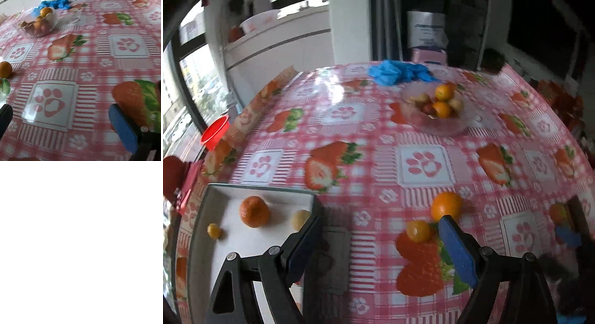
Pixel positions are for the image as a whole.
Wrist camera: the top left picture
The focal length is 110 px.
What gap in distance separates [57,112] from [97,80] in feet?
0.232

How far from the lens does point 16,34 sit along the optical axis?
32.1 cm

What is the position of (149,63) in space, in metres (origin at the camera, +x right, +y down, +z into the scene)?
(0.117, -0.026, 0.165)

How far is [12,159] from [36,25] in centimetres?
26.9

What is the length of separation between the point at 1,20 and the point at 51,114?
2.252ft

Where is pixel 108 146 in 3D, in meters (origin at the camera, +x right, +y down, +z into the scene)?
(0.034, 0.072, 0.109)

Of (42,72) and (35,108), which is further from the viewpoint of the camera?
(42,72)

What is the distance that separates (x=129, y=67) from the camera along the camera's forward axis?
0.549ft

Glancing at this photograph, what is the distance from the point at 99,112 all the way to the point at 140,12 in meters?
0.326

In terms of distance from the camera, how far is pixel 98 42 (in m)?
0.213

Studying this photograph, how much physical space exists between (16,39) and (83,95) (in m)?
0.289

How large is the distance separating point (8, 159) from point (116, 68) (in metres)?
0.206

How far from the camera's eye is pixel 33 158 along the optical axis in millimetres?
105

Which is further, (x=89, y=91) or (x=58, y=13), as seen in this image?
(x=58, y=13)

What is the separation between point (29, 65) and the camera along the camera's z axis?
208mm

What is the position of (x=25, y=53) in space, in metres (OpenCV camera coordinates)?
(-0.125, -0.062, 0.236)

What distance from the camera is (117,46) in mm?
199

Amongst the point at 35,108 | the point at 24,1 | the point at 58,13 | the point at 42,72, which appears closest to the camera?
the point at 35,108

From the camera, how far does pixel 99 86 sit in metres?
0.156

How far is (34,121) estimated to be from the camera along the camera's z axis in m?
0.137

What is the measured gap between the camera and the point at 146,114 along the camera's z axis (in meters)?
0.122

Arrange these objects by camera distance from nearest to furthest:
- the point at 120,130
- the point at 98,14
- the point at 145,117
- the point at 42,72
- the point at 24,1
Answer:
the point at 120,130 → the point at 145,117 → the point at 42,72 → the point at 98,14 → the point at 24,1

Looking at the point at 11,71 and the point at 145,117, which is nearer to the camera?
the point at 145,117
